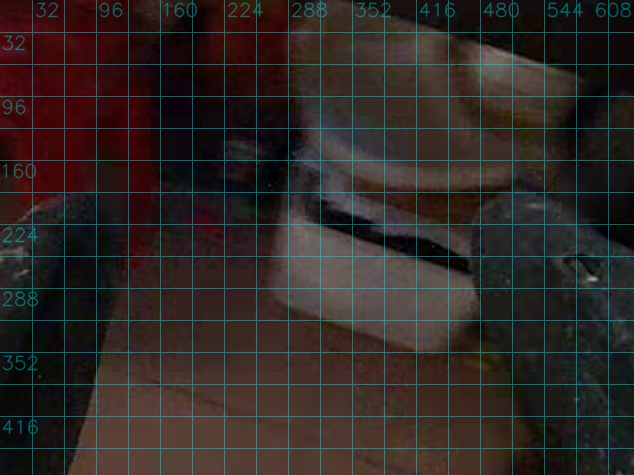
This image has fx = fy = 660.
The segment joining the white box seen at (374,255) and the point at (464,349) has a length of 27.2 cm.
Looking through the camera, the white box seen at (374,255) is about 87.6 cm away.
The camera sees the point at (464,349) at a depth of 104.7 cm.
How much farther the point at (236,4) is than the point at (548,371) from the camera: 88.7 cm.
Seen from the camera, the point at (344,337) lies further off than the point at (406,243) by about 15.2 cm.
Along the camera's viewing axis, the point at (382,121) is 95.2 cm out.
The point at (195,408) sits 88.7 cm from the camera.
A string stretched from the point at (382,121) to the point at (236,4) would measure 28.6 cm.
